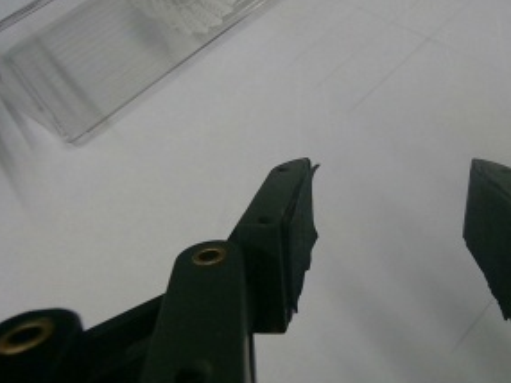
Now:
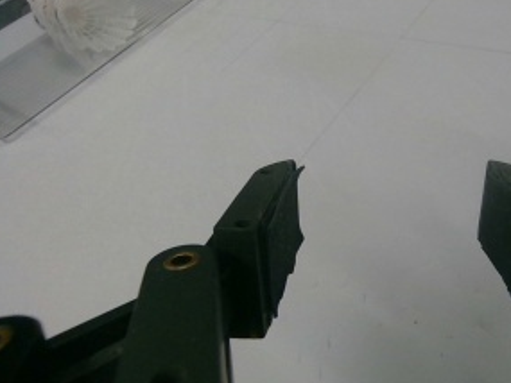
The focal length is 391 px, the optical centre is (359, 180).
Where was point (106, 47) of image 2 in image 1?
[198, 26]
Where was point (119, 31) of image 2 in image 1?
[214, 2]
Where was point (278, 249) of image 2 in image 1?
on the gripper
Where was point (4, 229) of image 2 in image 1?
[73, 295]
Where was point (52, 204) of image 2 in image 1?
[131, 274]
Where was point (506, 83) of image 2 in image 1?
out of view
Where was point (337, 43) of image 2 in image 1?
out of view
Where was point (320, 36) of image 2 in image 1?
[494, 86]
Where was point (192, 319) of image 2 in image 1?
on the gripper
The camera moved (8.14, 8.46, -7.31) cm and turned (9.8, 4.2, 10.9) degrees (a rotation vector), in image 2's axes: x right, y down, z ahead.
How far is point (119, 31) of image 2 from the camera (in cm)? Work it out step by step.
In image 1: (214, 2)
Lens distortion: small
With the camera's turn undone = (214, 2) rotated by (-9.8, -4.2, -10.9) degrees = (165, 105)
Disparity in y = 105 - 31 = 74 px
Pixels from centre = 105 - 180 = -75 px
Depth = (focal length * move down - pixels from centre * move ahead) / disparity = (391 * 8.46 - (-75) * (-7.31)) / 74 = (3307.86 - 548.25) / 74 = 2759.61 / 74 = 37.3 cm
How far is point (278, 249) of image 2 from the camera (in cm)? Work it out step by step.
In image 1: it moves with the camera, so can't triangulate
Depth ≈ 8.3 cm
